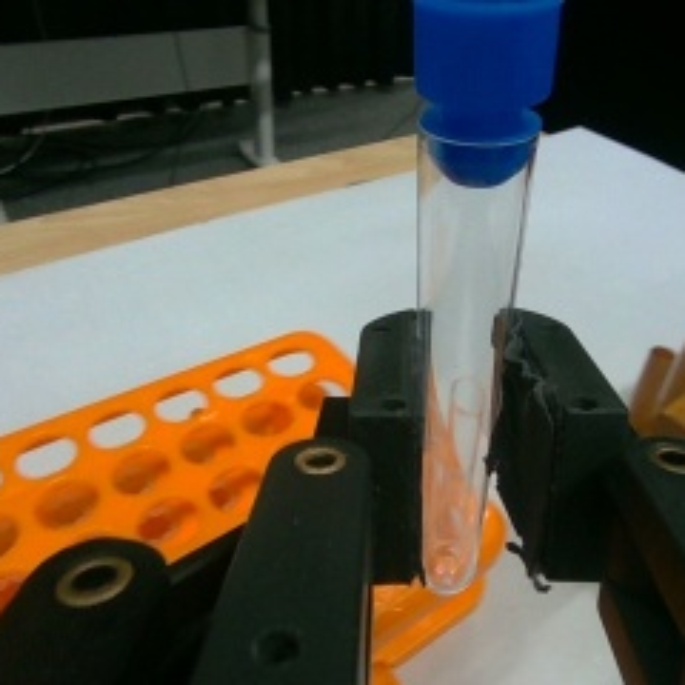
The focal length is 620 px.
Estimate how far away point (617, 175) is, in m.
0.542
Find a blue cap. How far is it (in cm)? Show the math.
Location: (483, 38)
Endpoints: (420, 92), (549, 92)
Span in the image = 549 − 420 = 129 px
True span ≈ 1.2 cm
Distance from the camera = focal length × true span ÷ span in the image = 620 × 1.2 ÷ 129 = 5.8 cm
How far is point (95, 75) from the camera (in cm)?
152.7
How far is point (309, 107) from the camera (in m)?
2.351
